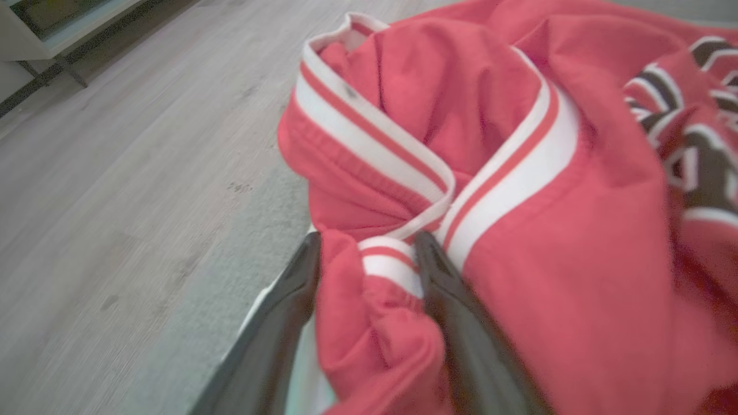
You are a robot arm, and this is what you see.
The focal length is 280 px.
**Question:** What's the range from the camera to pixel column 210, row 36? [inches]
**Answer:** 48 inches

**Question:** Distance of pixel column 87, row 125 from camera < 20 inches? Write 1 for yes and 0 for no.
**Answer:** 0

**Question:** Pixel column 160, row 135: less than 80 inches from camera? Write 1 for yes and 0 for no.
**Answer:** 1

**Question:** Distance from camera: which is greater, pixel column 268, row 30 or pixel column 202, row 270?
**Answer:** Pixel column 268, row 30

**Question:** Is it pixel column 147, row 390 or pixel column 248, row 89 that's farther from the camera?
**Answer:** Pixel column 248, row 89

